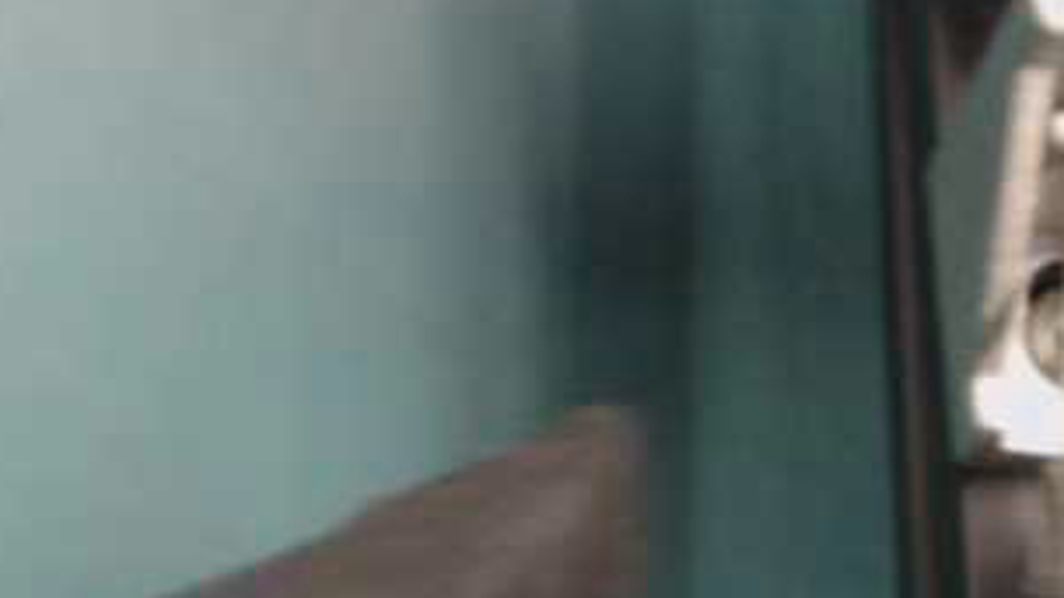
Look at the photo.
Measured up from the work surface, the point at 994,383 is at 4.1 cm.
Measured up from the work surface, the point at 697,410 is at 0.0 cm.
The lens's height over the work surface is 18.1 cm.
